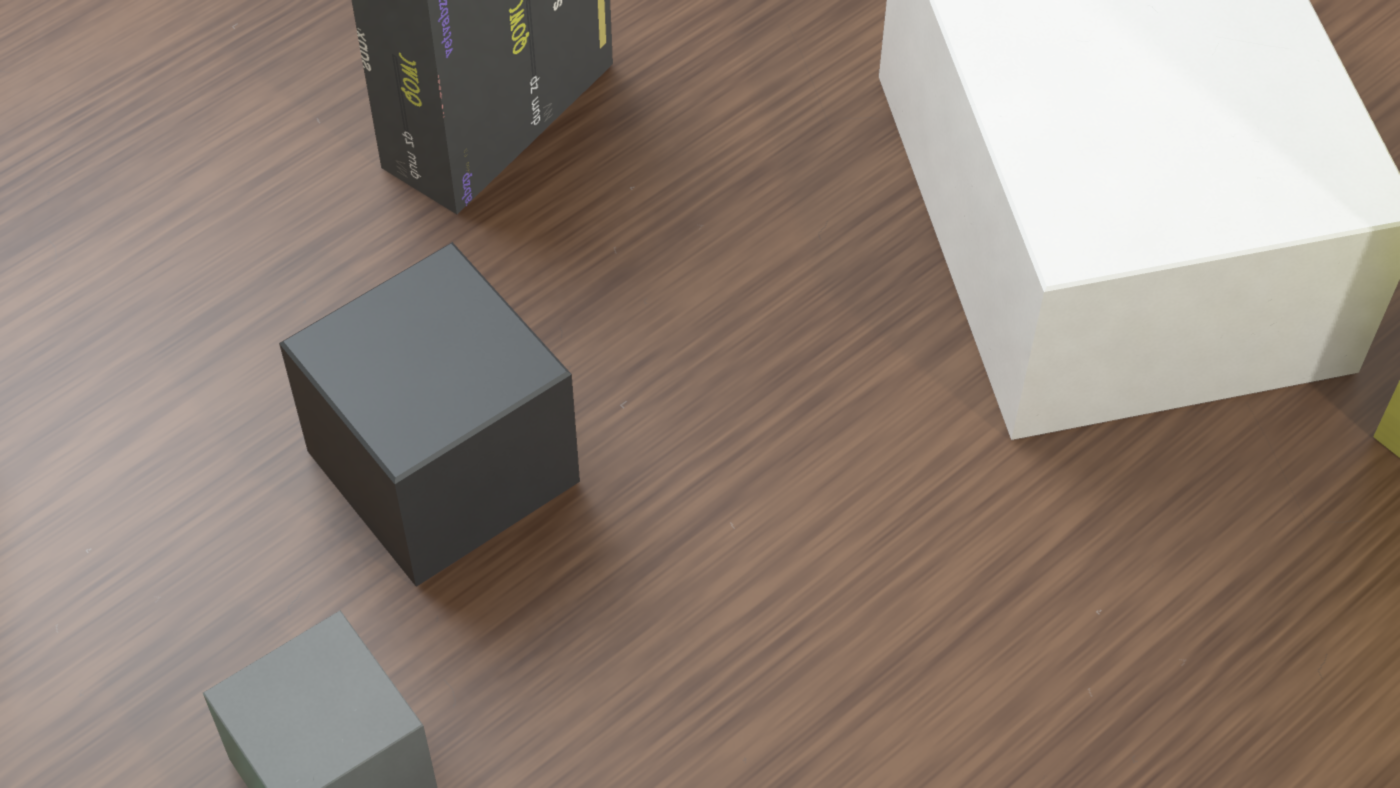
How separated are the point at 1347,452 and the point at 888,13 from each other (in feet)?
0.536

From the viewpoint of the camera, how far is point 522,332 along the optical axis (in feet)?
1.656

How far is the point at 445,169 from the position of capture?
1.869 feet

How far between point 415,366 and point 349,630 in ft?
0.203

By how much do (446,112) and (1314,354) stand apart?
0.221 m

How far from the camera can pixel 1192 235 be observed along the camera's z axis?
1.649ft

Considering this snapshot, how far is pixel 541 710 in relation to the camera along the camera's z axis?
504 millimetres

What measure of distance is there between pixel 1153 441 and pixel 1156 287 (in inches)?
2.19

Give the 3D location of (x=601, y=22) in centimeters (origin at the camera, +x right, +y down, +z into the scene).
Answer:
(-2.6, -9.9, 59.5)

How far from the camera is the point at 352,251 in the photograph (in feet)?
1.894

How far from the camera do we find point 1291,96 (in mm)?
526

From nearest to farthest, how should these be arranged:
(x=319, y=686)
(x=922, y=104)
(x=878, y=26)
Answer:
1. (x=319, y=686)
2. (x=922, y=104)
3. (x=878, y=26)

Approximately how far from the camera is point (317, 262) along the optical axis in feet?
1.887

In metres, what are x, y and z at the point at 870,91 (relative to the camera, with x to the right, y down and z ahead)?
(0.047, -0.083, 0.609)

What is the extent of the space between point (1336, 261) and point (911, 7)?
0.125 metres

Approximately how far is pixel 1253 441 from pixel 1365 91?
12.3cm

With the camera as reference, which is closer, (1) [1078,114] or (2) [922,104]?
(1) [1078,114]

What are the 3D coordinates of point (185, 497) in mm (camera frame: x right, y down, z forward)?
(-124, 25, 535)

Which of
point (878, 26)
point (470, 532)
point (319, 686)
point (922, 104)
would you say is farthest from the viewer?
point (878, 26)

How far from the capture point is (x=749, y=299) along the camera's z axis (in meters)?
0.569

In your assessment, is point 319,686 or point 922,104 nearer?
point 319,686

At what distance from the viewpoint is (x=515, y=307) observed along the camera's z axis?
56.7 cm

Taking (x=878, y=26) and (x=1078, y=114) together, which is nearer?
(x=1078, y=114)
